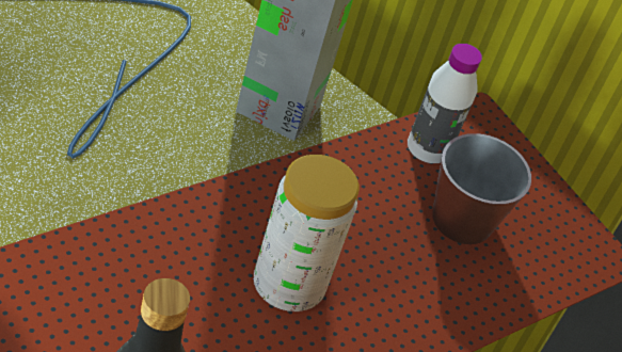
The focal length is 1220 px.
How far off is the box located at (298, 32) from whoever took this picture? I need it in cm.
115.6 cm

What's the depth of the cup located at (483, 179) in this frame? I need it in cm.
122.2 cm

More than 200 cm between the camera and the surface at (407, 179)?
nope

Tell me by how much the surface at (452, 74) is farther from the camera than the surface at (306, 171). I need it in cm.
17.0 cm

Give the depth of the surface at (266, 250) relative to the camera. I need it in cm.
106.7 cm

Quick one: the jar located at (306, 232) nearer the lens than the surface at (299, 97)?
yep

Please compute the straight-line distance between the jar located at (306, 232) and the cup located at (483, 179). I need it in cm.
27.6 cm

